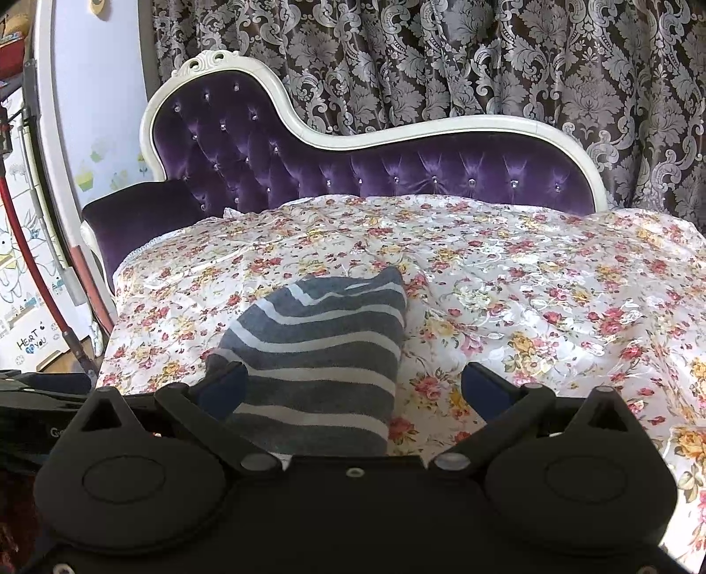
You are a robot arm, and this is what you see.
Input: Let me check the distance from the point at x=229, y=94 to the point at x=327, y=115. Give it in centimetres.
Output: roughly 31.2 cm
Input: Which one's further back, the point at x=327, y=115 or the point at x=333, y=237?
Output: the point at x=327, y=115
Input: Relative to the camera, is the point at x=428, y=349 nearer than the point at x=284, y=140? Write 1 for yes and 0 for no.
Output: 1
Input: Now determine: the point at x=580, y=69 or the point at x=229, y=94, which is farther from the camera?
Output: the point at x=229, y=94
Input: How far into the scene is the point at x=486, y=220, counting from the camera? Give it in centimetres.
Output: roughly 57.4 cm
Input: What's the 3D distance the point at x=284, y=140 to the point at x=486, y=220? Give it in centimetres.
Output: roughly 59.3 cm
